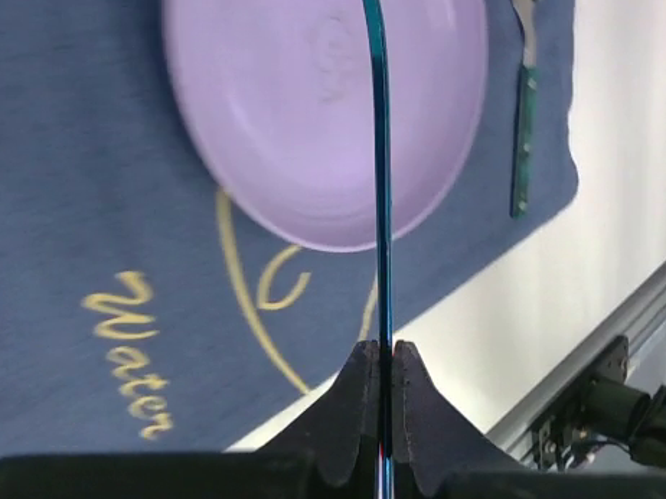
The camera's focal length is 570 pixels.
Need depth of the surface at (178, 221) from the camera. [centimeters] 26.3cm
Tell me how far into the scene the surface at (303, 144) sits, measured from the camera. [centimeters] 29.7cm
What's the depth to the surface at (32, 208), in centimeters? 22.5cm
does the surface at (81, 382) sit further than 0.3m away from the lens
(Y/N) N
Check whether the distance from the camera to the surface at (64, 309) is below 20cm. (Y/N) N
